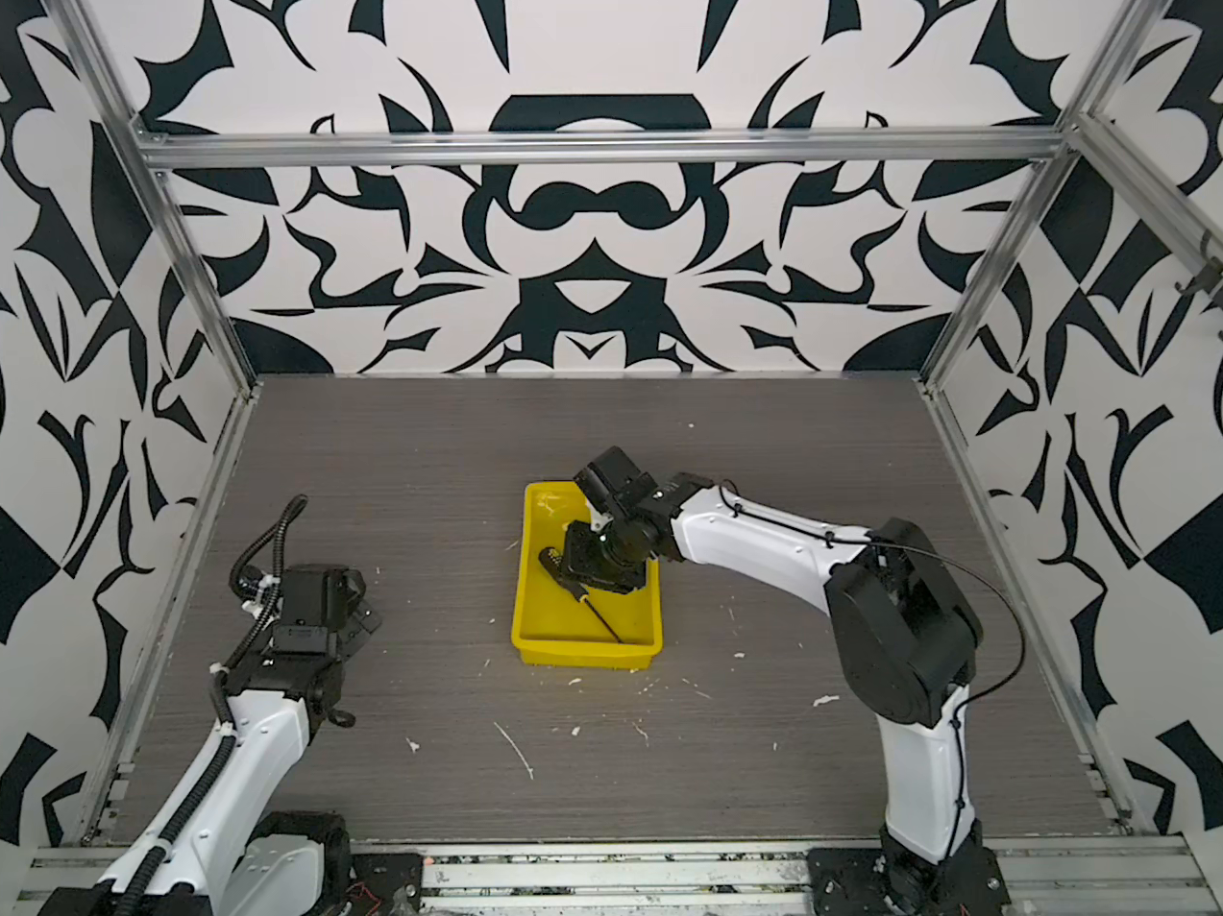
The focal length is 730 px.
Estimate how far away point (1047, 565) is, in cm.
100.0
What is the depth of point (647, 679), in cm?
90.5
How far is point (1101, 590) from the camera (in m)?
0.898
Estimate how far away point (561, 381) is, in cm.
125.9
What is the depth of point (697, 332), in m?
1.217
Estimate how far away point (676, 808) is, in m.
0.810
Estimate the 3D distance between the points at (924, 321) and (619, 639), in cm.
75.9
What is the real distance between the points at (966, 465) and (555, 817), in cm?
85.4
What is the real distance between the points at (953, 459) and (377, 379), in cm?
96.6
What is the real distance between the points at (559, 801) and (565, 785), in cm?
1.8
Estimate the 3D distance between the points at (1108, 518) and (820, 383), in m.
0.472
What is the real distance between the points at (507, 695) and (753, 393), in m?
0.659
